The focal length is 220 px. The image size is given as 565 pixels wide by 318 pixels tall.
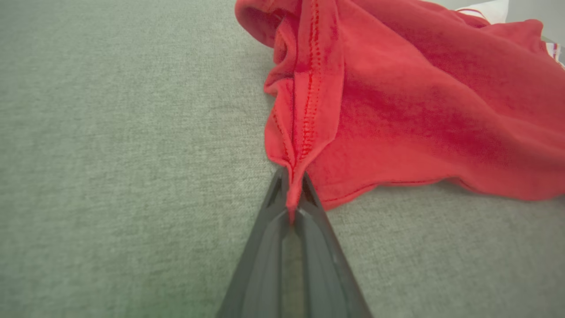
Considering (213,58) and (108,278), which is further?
(213,58)

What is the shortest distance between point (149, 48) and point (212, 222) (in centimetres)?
13.3

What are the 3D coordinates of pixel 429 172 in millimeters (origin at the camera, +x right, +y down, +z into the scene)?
(78, 2, 111)

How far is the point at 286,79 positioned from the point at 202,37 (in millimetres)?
89

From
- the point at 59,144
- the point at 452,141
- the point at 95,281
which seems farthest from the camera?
the point at 452,141

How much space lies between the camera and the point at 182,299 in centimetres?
7.3

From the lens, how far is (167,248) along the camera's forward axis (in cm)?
8.0

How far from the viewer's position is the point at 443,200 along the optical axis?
111 millimetres

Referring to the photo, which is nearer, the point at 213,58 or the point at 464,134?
the point at 464,134

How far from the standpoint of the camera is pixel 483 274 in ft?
0.306

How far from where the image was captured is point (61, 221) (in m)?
0.079

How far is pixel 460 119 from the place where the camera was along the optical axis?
11.2 cm

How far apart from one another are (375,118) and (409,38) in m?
0.061

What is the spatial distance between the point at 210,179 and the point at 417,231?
0.323 feet

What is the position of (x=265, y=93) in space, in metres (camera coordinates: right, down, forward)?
(-0.010, -0.045, 0.129)

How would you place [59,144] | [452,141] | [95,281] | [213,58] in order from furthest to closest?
[213,58]
[452,141]
[59,144]
[95,281]

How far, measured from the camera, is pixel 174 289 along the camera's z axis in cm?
7.4

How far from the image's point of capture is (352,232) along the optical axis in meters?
0.093

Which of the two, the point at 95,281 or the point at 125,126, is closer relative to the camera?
the point at 95,281

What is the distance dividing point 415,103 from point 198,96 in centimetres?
11.9

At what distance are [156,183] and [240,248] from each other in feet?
0.151

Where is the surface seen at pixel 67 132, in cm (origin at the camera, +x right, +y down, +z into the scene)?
(-10.4, -1.7, 9.9)

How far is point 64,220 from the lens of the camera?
79mm
